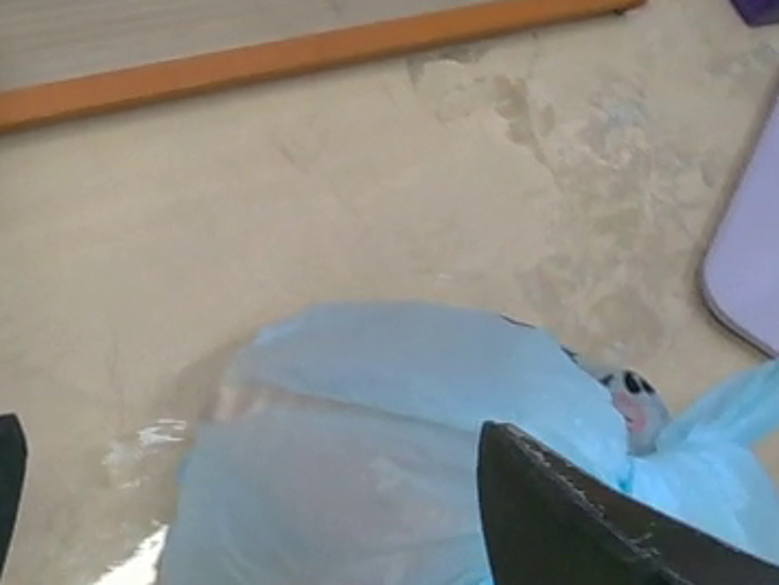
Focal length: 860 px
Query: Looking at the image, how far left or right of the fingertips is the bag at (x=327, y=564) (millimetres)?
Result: right by 21
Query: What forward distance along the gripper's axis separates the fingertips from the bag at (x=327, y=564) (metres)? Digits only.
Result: 0.055
